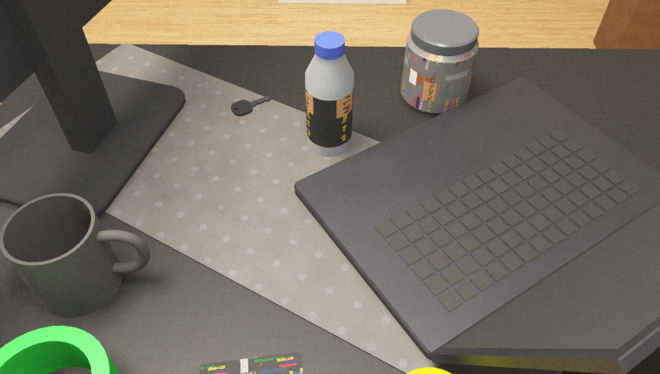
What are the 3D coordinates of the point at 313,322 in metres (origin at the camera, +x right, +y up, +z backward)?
(-0.015, -0.120, -0.497)

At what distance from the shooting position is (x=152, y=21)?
2.427 meters

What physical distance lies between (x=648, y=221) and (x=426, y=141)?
0.234 meters

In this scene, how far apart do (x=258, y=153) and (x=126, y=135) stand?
153 mm

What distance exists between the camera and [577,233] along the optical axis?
1.799 feet

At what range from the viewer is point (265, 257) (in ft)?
1.781

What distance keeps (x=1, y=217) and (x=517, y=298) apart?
0.515 metres

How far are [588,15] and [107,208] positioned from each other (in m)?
2.455

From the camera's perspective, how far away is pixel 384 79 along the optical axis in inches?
28.82

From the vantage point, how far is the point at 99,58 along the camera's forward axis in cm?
76.1

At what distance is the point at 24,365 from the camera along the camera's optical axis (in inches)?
17.41

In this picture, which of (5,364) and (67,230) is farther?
(67,230)

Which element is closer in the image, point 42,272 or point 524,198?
point 42,272

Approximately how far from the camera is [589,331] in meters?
0.324

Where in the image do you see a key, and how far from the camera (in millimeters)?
(247,106), 686 millimeters

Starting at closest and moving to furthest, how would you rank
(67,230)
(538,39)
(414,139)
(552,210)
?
(67,230) → (552,210) → (414,139) → (538,39)

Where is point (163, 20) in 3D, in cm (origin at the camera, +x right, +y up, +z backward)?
(-72.2, 72.2, -243.1)

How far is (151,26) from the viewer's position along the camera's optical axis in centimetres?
240.3

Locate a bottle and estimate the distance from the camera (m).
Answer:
[329,97], 0.569 m
